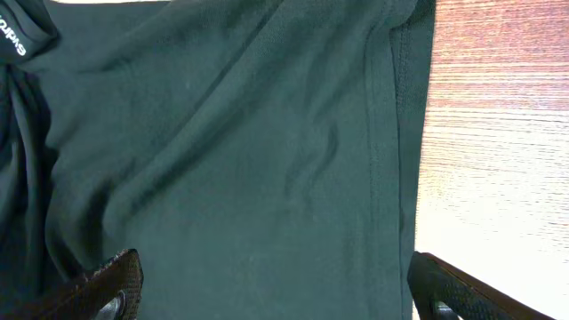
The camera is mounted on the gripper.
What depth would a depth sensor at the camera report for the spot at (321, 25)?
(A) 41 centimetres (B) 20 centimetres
(B) 20 centimetres
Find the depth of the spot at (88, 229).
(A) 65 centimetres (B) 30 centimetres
(B) 30 centimetres
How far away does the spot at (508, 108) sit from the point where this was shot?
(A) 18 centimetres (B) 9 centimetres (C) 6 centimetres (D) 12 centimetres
(A) 18 centimetres
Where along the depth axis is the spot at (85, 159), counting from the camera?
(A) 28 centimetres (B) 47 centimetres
(A) 28 centimetres
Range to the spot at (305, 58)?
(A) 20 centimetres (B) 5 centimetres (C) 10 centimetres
(A) 20 centimetres
